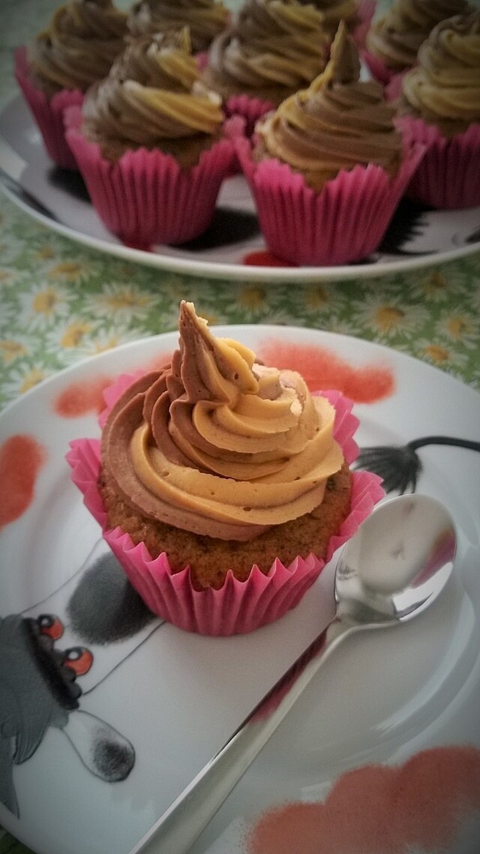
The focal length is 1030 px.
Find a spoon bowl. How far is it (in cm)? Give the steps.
Position in the image: (394, 563)
Edge pixels: (345, 622), (442, 504)
Size in the image = sqrt((442 - 345)^2 + (622 - 504)^2) = 153 px
Real size ≈ 4.0 cm
Depth = focal length * real size / size in the image = 1030 * 4.0 / 153 = 26.9 cm
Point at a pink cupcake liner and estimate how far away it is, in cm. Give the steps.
Position in the image: (233, 594)
Edge pixels: (112, 551), (351, 535)
Size in the image = sqrt((351 - 112)^2 + (551 - 535)^2) = 240 px
Real size ≈ 5.9 cm
Depth = focal length * real size / size in the image = 1030 * 5.9 / 240 = 25.3 cm
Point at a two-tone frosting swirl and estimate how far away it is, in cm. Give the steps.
Position in the image: (220, 441)
Edge pixels: (109, 418), (343, 462)
Size in the image = sqrt((343 - 109)^2 + (462 - 418)^2) = 238 px
Real size ≈ 5.8 cm
Depth = focal length * real size / size in the image = 1030 * 5.8 / 238 = 25.1 cm
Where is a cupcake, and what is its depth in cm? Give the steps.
Position in the image: (221, 483)
Edge pixels: (180, 307), (272, 619)
Size in the image = sqrt((272 - 180)^2 + (619 - 307)^2) = 325 px
Real size ≈ 8.0 cm
Depth = focal length * real size / size in the image = 1030 * 8.0 / 325 = 25.4 cm
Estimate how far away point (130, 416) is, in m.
0.263
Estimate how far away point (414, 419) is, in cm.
30.2
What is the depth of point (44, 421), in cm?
29.7
